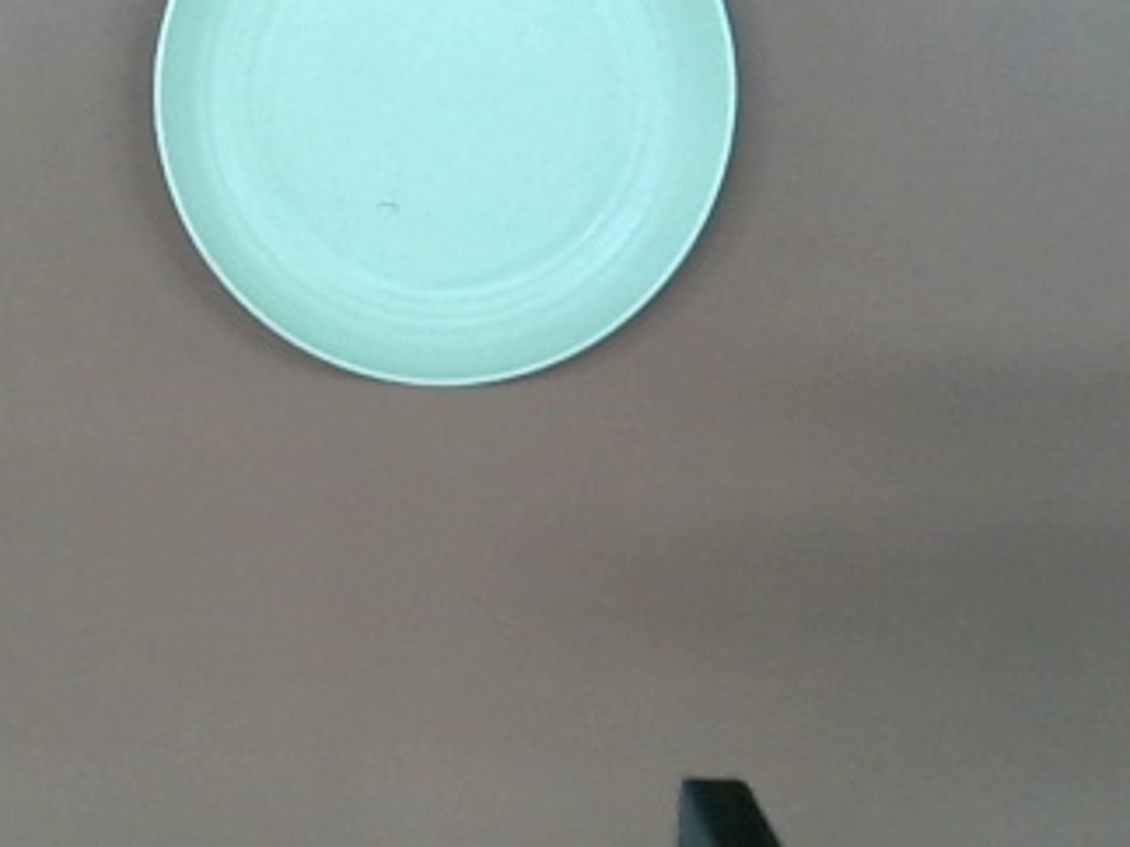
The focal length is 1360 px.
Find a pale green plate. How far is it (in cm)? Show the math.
Location: (449, 40)
Endpoints: (155, 92), (732, 92)
Apparent size = 732 - 155 = 577 px
Physical size ≈ 22.6 cm
Distance from the camera = focal length × physical size / apparent size = 1360 × 22.6 / 577 = 53.3 cm
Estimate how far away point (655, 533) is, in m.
0.575
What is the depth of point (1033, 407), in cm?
55.8
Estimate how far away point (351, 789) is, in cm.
60.1
